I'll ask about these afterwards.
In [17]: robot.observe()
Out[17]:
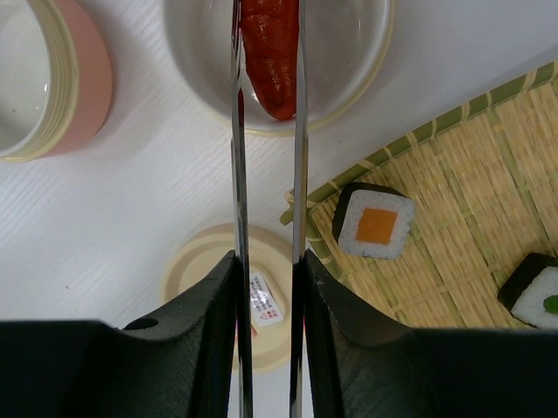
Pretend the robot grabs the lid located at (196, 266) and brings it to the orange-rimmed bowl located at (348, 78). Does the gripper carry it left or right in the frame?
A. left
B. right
B
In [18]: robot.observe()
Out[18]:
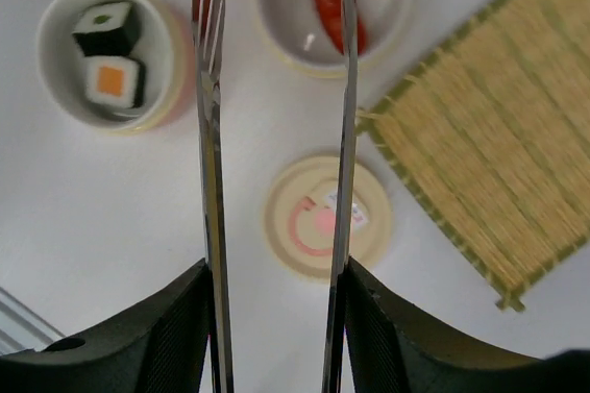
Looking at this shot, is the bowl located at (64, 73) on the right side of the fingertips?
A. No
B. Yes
A
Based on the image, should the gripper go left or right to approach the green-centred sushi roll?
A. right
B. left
B
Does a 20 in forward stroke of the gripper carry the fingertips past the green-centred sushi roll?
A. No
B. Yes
B
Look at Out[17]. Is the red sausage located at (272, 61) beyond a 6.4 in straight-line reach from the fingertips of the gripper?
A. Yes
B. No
B
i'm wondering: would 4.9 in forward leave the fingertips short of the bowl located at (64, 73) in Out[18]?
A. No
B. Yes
B
